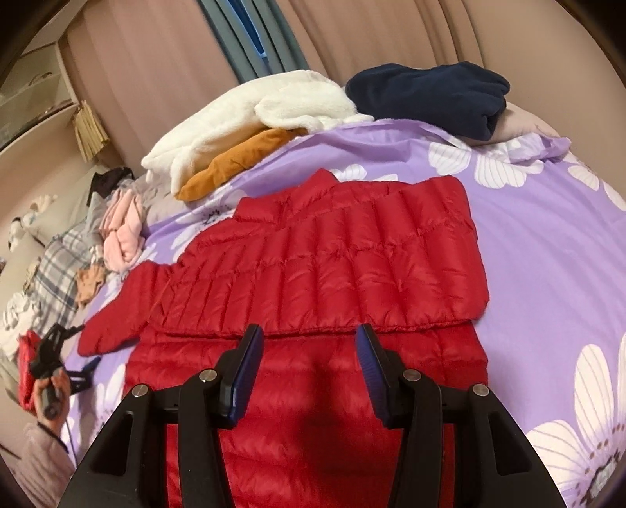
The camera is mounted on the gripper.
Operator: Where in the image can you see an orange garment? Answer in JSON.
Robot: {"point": [234, 160]}
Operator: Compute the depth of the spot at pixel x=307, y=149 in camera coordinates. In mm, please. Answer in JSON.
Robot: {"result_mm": 406}
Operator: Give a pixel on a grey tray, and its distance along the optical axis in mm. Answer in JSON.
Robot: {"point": null, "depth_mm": null}
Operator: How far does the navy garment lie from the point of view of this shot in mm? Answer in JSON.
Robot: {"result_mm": 301}
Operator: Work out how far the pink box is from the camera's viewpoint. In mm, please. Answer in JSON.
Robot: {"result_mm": null}
